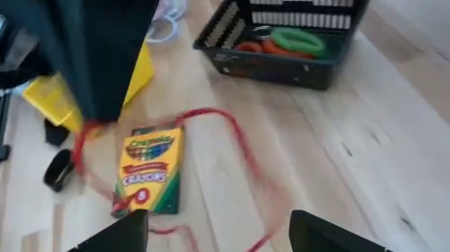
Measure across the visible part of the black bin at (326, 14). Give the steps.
Physical size ≈ 15.8 cm
Edge pixels: (195, 41), (350, 41)
Size in pixels = 350 − 195 = 155 px
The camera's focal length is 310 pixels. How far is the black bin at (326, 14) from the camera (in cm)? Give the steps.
Distance = focal length × physical size / size in pixels = 310 × 15.8 / 155 = 31.6 cm
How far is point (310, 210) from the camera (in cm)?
27.0
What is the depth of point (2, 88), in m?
0.48
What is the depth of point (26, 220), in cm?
37.8
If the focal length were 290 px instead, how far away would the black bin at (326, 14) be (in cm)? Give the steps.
Distance = focal length × physical size / size in pixels = 290 × 15.8 / 155 = 29.6 cm
